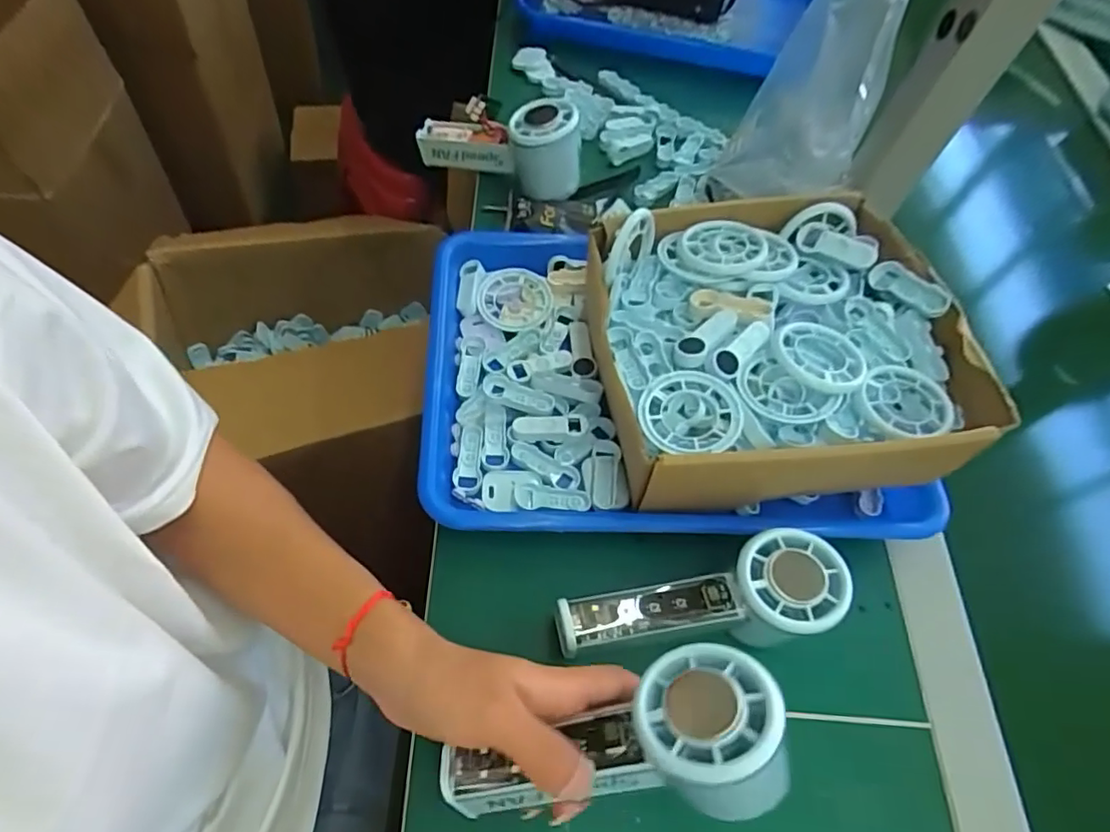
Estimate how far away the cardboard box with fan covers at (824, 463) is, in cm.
38.1
